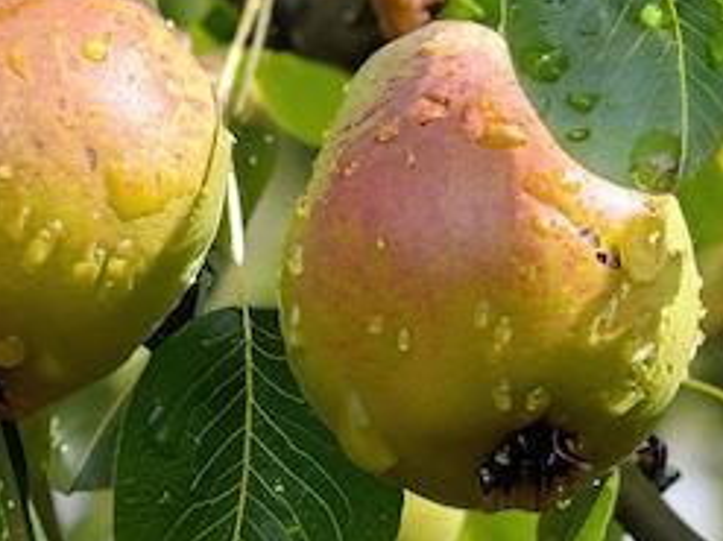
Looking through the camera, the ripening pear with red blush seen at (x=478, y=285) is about 44.4 cm away.
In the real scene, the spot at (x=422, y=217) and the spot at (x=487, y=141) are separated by 1.4 cm, point to point.
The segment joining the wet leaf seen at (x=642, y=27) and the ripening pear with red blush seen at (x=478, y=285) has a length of 4.1 cm.
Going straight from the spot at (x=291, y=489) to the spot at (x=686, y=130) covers 8.6 cm.
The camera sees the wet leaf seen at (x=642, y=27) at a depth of 45.0 cm.
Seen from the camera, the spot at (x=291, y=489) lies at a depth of 48.8 cm.
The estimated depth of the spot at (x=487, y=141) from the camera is 45.3 cm.
